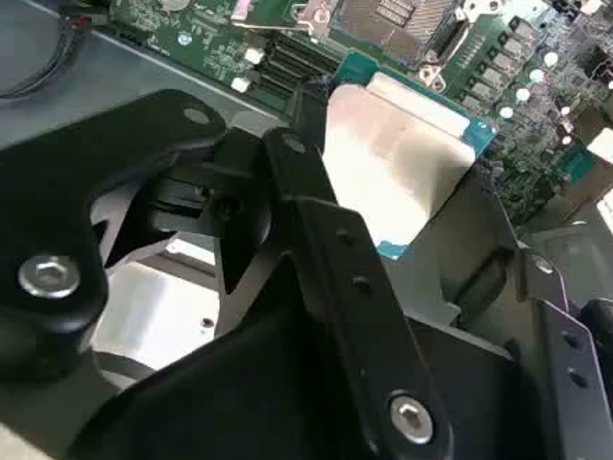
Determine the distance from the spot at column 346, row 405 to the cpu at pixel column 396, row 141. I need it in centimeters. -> Approximately 10.0 centimeters.
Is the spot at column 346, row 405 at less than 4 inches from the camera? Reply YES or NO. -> YES
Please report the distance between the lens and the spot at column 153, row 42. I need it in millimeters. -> The depth is 324 millimeters.
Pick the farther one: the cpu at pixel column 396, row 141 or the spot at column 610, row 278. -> The spot at column 610, row 278 is the more distant one.
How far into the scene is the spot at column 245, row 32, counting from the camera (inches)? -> Roughly 12.4 inches from the viewpoint.
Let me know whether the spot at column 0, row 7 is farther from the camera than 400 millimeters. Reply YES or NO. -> NO
